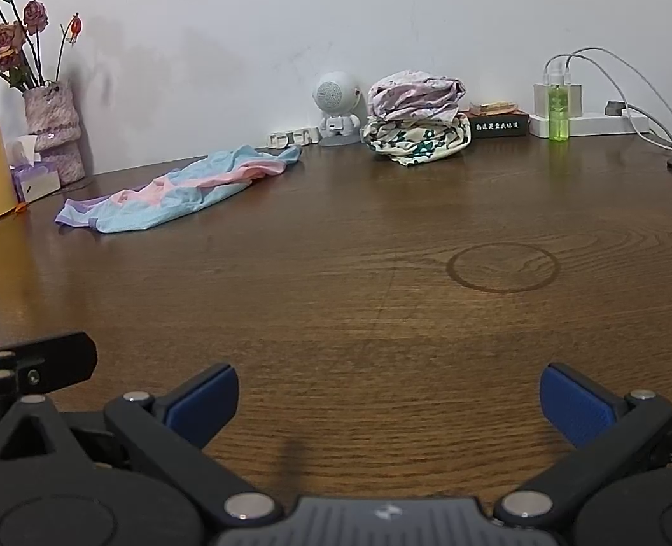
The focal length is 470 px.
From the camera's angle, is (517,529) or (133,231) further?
(133,231)

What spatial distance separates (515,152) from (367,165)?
215 millimetres

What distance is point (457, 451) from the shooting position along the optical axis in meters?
0.180

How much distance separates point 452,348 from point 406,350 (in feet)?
0.080

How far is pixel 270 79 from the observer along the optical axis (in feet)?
2.929

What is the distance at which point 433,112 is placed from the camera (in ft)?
2.032

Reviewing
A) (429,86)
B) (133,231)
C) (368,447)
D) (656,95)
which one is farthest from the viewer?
(656,95)

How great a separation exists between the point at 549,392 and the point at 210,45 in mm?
968

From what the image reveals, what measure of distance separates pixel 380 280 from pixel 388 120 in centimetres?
38.1

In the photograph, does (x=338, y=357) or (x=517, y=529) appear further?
(x=338, y=357)

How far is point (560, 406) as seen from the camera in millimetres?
120

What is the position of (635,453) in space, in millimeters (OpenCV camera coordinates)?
(51, 32, 67)

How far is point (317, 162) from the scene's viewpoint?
2.377ft

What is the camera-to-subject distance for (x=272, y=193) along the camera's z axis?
1.954ft

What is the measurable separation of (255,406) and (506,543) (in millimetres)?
189

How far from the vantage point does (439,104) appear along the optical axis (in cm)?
61.5

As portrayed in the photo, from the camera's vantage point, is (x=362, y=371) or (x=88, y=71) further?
(x=88, y=71)

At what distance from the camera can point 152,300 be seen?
1.171 ft

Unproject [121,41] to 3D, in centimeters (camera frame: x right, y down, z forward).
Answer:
(-50.8, -51.6, 91.9)

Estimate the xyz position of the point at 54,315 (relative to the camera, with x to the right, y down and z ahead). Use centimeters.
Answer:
(-24.2, 3.8, 35.5)

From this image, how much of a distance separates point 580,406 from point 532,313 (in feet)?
0.533

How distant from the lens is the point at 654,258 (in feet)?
0.965

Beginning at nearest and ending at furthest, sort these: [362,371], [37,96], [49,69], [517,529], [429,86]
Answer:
[517,529] < [362,371] < [429,86] < [37,96] < [49,69]
